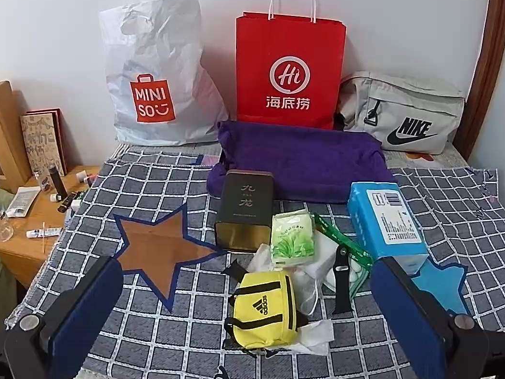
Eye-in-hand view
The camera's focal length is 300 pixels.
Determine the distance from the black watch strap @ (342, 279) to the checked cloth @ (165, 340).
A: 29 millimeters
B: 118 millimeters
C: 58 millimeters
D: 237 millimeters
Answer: D: 237 millimeters
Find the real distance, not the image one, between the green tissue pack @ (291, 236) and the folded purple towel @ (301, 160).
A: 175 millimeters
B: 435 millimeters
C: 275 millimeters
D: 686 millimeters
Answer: C: 275 millimeters
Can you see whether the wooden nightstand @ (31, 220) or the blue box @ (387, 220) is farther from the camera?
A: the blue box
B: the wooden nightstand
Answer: B: the wooden nightstand
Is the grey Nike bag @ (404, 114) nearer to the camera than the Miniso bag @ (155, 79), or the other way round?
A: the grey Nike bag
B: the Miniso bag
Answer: B: the Miniso bag
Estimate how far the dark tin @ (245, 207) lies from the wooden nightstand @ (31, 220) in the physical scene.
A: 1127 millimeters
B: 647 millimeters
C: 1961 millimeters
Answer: B: 647 millimeters
